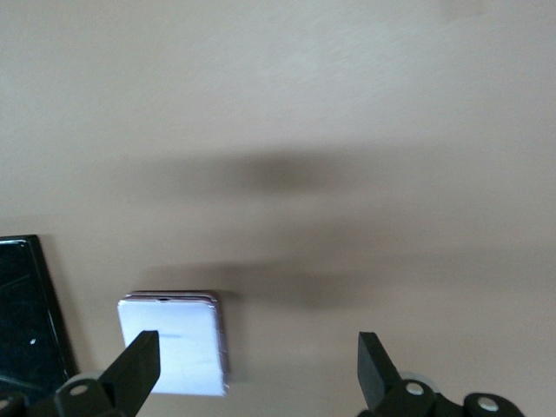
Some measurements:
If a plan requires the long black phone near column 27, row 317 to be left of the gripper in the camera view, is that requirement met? yes
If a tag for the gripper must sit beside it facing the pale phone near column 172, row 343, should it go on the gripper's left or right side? left
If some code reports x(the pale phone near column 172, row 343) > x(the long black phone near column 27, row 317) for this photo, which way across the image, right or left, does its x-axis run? right
